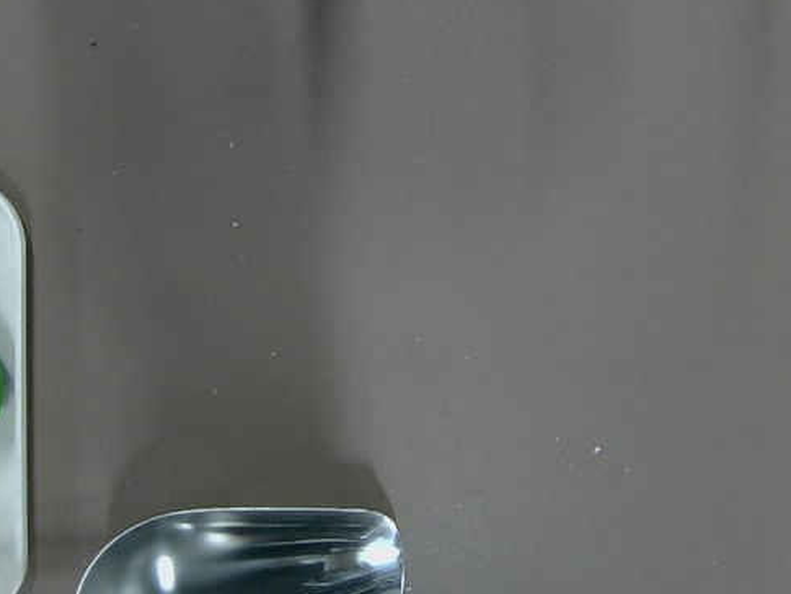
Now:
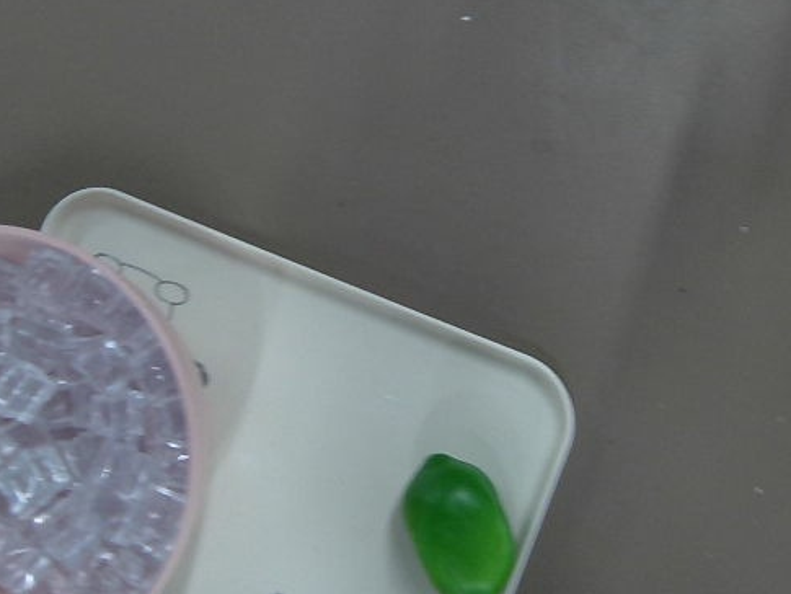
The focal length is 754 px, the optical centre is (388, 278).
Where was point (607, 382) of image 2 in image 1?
[54, 169]
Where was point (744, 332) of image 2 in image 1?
[168, 67]
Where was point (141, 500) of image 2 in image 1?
out of view
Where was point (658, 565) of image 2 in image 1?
[168, 335]
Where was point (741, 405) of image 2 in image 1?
[190, 145]
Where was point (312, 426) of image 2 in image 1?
out of view
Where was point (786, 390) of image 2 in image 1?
[229, 113]
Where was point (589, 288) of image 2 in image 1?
[0, 76]
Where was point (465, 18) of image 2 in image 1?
out of view
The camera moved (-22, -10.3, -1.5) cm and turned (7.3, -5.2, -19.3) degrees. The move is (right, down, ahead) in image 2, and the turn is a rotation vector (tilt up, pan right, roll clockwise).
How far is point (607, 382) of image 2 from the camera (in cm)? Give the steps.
In image 1: (54, 169)
Lens distortion: small
With the camera's turn undone = (54, 169) rotated by (-7.3, 5.2, 19.3) degrees = (173, 178)
Parallax in x = 173 - 607 = -434 px
Pixels from centre = 173 - 388 = -215 px
Depth = (focal length × move right - pixels from centre × move ahead) / parallax = (754 × (-22) - (-215) × (-1.5)) / (-434) = (-16588 - 322.5) / (-434) = -16910.5 / (-434) = 39.0 cm
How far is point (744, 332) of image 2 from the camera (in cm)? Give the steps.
In image 1: (168, 67)
Lens distortion: small
With the camera's turn undone = (168, 67) rotated by (-7.3, 5.2, 19.3) degrees = (307, 123)
Parallax in x = 307 - 744 = -437 px
Pixels from centre = 307 - 388 = -81 px
Depth = (focal length × move right - pixels from centre × move ahead) / parallax = (754 × (-22) - (-81) × (-1.5)) / (-437) = (-16588 - 121.5) / (-437) = -16709.5 / (-437) = 38.2 cm
